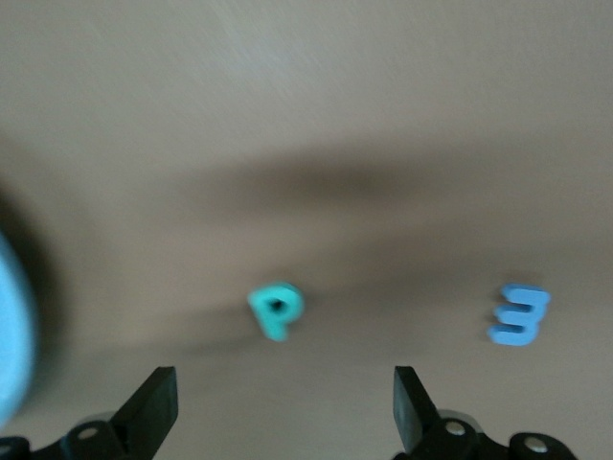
**Check whether the blue plate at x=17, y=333 sits less than 10in away from the jaw tips. (yes/no)**
Yes.

